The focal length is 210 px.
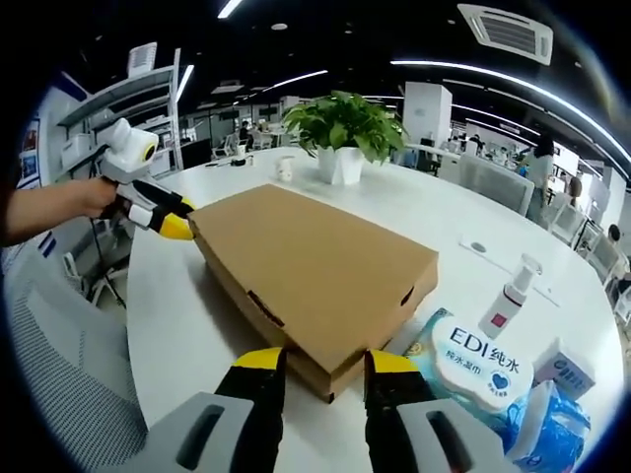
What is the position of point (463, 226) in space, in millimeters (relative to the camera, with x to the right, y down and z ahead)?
(356, -72, 447)

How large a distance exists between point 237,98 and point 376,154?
6.890m

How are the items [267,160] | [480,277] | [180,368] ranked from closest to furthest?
[180,368], [480,277], [267,160]

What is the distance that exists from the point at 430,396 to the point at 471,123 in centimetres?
717.8

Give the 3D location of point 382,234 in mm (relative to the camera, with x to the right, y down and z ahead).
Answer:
(53, -19, 187)

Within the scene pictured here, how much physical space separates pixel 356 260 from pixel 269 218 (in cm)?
11.2

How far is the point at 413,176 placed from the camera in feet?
2.736

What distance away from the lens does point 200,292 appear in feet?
0.830

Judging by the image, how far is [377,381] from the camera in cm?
7.5

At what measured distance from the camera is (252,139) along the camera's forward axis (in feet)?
15.884

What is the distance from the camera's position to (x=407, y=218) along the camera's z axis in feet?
1.500

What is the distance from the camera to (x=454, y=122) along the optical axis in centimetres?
452.5

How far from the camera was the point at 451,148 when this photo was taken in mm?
3720

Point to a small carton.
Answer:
(565, 370)

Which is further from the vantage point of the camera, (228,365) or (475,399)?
(228,365)

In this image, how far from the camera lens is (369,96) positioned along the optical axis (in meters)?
4.646

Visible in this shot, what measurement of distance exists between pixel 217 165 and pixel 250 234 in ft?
3.957

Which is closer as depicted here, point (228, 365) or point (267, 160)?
point (228, 365)

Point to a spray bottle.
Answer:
(508,296)
